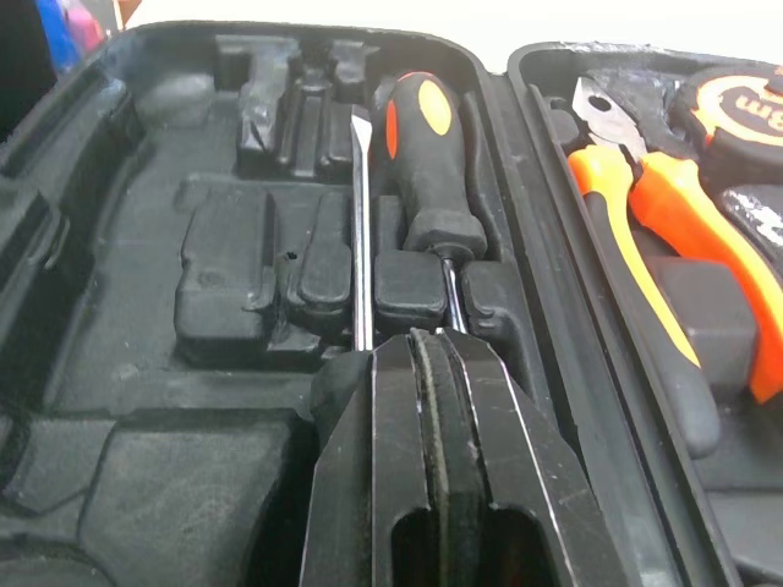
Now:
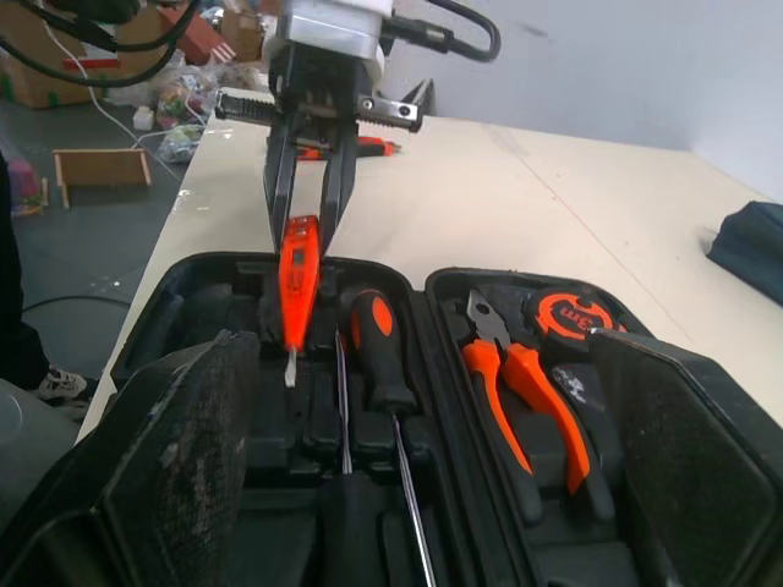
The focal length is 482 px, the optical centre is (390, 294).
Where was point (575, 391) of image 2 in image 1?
[767, 228]
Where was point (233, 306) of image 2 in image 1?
[214, 107]
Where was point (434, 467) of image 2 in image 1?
[516, 346]
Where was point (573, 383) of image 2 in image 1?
[761, 215]
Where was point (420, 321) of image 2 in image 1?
[497, 114]
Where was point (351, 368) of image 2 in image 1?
[382, 188]
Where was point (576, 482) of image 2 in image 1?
[775, 377]
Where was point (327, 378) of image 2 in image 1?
[340, 201]
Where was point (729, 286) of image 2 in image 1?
out of view
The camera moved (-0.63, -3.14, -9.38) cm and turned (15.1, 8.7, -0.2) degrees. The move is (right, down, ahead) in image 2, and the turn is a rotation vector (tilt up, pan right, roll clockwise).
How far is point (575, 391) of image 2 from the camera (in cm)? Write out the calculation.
Same point in image 1: (767, 228)
Lens distortion: too large to triangulate
Depth ≈ 25.6 cm
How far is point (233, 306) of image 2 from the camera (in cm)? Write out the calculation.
Same point in image 1: (214, 107)
Lens distortion: small
Corrected for the turn = (214, 107) rotated by (-15.1, -8.7, 0.2) degrees = (141, 234)
Parallax in x = 141 − 233 = -92 px
Pixels from centre = 141 − 390 = -249 px
Depth = (focal length × move right − pixels from centre × move ahead) / parallax = (482 × (-0.63) − (-249) × (-9.38)) / (-92) = (-303.66 − 2335.62) / (-92) = -2639.28 / (-92) = 28.7 cm
